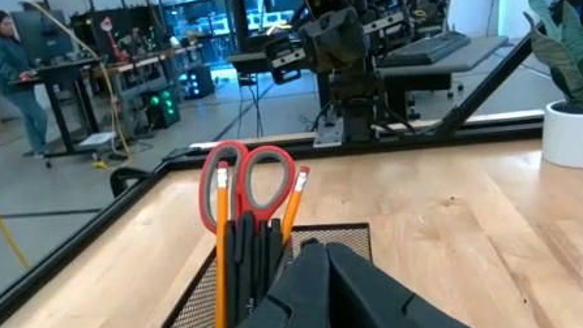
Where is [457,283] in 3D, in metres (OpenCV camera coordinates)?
(0.151, 0.109, 0.383)

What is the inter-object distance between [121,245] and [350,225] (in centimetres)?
31.5

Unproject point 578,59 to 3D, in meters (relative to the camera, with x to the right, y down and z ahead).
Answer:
(0.368, -0.134, 0.551)

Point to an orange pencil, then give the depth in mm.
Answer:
[294,199], 299 mm

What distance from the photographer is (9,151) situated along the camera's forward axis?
191.37 inches

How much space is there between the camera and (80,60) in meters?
3.856

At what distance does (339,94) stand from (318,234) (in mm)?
370

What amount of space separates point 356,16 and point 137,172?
1.502 ft

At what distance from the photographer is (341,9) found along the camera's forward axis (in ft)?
1.767

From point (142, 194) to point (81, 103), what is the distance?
394.1cm

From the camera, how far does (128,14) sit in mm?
4420

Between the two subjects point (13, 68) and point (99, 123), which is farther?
point (99, 123)

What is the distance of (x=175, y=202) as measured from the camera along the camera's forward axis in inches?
26.05

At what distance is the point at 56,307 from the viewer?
42.7 centimetres

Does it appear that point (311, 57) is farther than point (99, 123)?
No

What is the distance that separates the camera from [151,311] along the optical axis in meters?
0.402

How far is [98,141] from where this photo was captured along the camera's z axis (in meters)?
4.166
